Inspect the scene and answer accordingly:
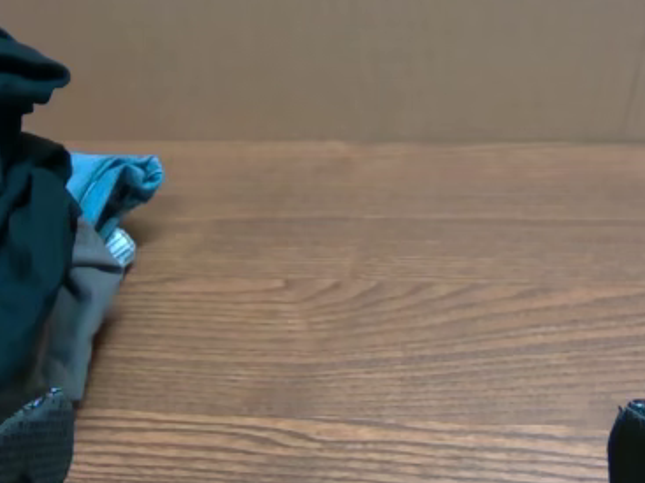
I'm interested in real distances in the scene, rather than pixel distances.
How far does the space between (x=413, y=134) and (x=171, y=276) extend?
31.3cm

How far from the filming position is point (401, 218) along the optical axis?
1.586ft

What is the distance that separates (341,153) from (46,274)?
1.286ft

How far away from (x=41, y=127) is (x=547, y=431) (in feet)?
2.031

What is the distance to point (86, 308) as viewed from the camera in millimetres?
334

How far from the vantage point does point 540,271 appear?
40.8 centimetres

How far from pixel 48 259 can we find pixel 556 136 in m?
0.519

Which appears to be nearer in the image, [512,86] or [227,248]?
[227,248]

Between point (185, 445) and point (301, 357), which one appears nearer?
point (185, 445)

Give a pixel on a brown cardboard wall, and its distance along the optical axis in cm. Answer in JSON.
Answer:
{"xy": [396, 7], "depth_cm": 54.7}

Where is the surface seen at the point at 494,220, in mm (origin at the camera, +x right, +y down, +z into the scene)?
(144, -18, 471)

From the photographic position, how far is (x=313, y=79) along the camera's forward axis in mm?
596

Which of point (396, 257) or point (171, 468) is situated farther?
point (396, 257)

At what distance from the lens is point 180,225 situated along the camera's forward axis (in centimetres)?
49.9

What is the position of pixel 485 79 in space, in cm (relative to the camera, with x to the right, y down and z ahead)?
(16.9, -16.7, 57.5)

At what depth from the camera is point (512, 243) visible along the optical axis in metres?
0.441

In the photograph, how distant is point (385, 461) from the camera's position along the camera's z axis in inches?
11.35

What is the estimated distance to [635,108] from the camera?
1.877ft
